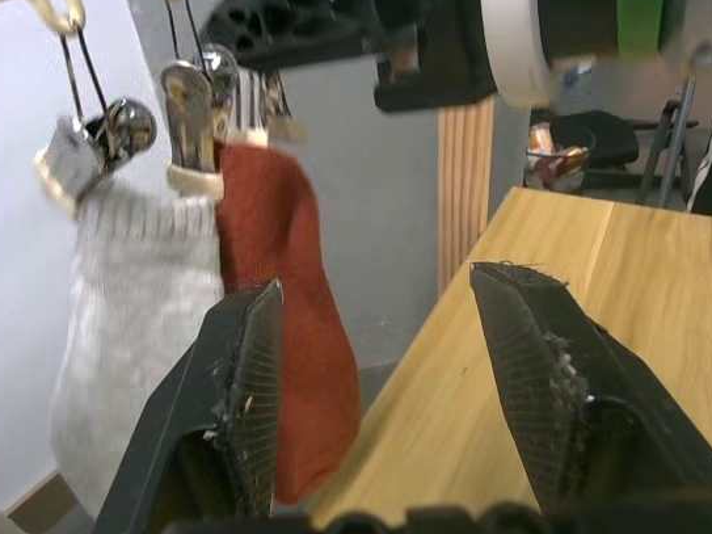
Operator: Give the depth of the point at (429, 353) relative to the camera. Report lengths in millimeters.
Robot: 349 mm
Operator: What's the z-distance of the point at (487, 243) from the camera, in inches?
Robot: 17.9 in
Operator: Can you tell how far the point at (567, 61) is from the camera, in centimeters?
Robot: 14.1 cm
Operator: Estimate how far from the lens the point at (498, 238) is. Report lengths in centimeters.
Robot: 46.2 cm
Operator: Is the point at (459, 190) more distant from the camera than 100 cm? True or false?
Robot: False
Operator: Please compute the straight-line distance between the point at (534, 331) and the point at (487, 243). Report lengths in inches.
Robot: 15.4 in
